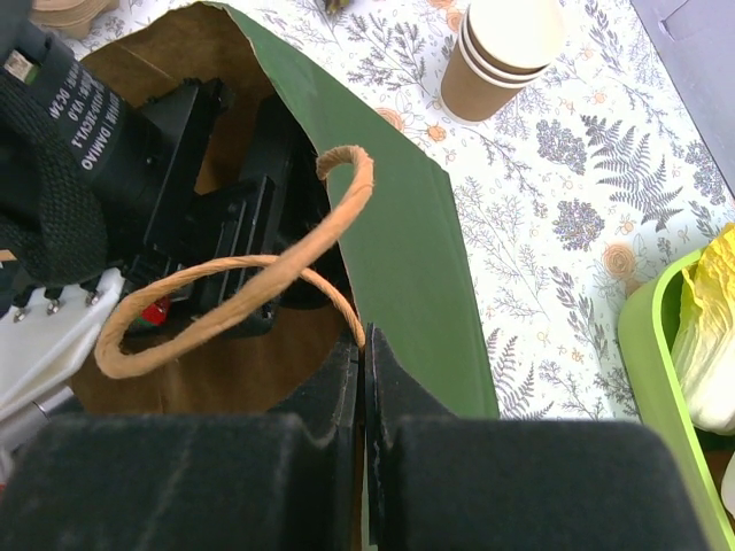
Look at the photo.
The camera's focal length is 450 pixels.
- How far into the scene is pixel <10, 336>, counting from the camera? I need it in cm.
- ~13.3 cm
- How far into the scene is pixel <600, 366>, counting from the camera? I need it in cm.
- ~45.4 cm
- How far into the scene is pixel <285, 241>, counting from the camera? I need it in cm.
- ~16.3 cm
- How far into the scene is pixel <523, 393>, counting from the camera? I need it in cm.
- ~43.4 cm
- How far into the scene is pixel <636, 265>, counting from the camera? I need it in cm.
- ~48.4 cm
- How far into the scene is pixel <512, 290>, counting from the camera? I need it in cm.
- ~45.3 cm
